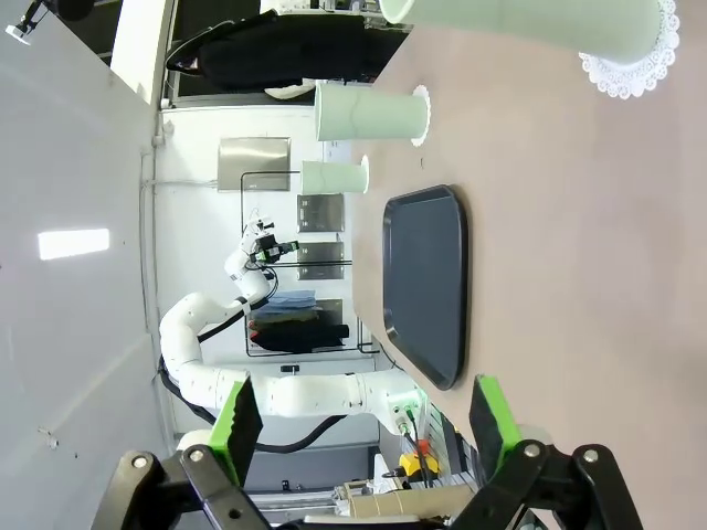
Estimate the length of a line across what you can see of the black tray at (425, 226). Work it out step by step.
Real size ~ 26.4 cm
Opposite edges: (426, 189), (426, 375)
Size in pixels = 375 - 189 = 186 px
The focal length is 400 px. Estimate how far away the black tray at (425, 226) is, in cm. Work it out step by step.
Depth = focal length * real size / size in pixels = 400 * 26.4 / 186 = 56.8 cm
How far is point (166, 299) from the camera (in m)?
4.209
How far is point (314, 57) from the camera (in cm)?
208.0
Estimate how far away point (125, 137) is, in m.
3.194
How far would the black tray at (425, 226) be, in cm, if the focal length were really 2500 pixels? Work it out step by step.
Depth = focal length * real size / size in pixels = 2500 * 26.4 / 186 = 354.8 cm
